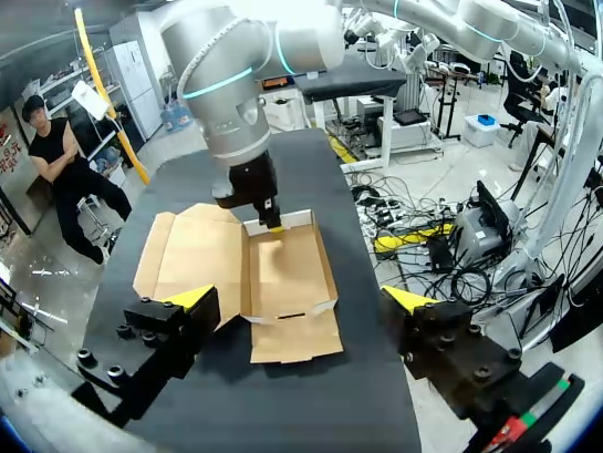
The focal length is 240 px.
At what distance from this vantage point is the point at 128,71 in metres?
2.481

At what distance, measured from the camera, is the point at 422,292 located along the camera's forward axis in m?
0.982

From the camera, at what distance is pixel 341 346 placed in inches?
12.32

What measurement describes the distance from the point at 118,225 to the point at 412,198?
2.711 m

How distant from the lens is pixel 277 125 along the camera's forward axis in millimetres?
2330

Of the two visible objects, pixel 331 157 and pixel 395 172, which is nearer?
pixel 331 157

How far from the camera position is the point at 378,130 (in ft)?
6.339

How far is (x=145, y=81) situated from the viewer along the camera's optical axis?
3024mm

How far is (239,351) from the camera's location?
33.2cm

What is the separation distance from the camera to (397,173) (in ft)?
5.711

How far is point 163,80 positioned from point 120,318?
4.850 metres

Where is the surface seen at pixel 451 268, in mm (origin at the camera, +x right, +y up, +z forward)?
(754, -228, 991)

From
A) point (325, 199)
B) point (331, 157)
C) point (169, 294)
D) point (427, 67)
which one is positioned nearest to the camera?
point (169, 294)

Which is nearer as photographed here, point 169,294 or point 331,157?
point 169,294

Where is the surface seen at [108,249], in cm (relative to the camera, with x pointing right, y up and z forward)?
(-164.3, -24.5, 149.8)

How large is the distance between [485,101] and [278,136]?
14.219 ft

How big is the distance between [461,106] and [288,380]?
3.903 metres

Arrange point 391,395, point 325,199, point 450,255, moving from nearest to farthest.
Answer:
point 391,395 → point 325,199 → point 450,255

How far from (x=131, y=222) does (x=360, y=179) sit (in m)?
1.560

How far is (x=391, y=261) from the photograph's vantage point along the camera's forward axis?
118.3 cm

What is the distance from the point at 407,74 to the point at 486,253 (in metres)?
1.504

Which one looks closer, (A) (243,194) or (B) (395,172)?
(A) (243,194)

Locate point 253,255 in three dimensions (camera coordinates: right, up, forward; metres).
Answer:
(-0.094, -0.058, 0.454)
